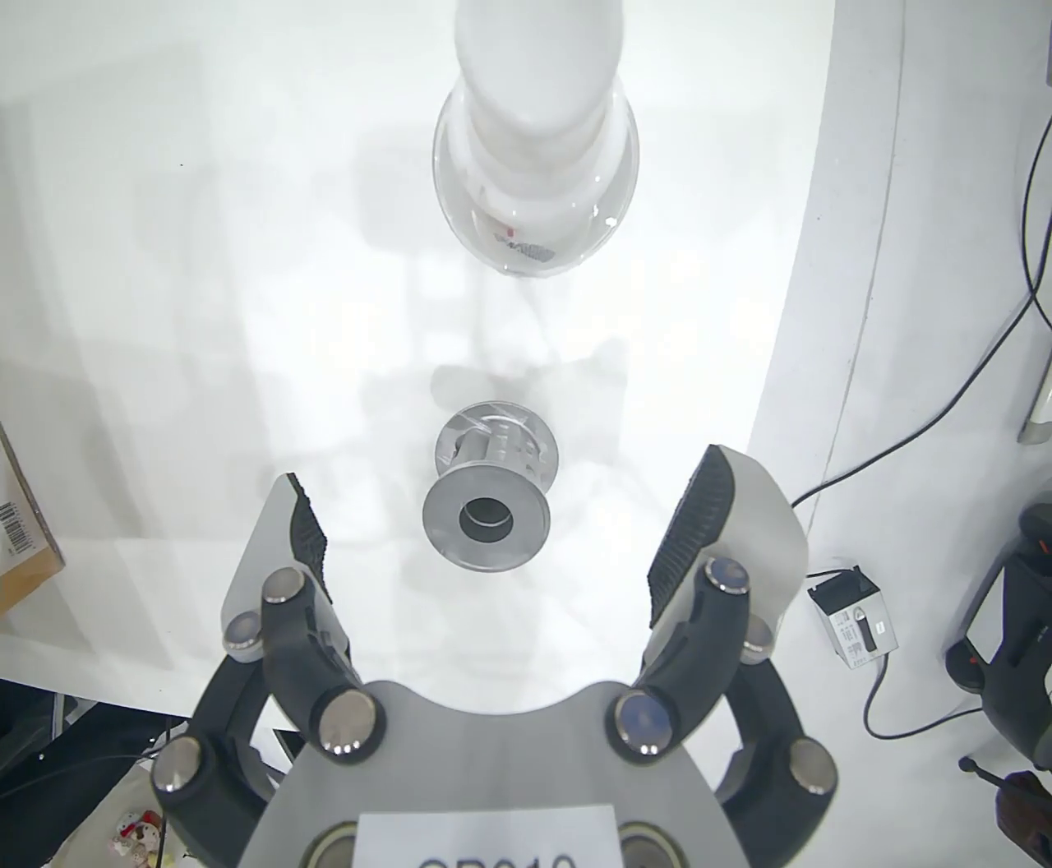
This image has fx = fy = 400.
1. is the box at 852,610 thinner than 3 in across
Format: JSON
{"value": false}
2. The silvery flanged metal spool at 487,519 width? In inches, please. Format: JSON
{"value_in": 1.5}
3. wondering how long the silvery flanged metal spool at 487,519 is
In inches, please. Format: JSON
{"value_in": 2.9}
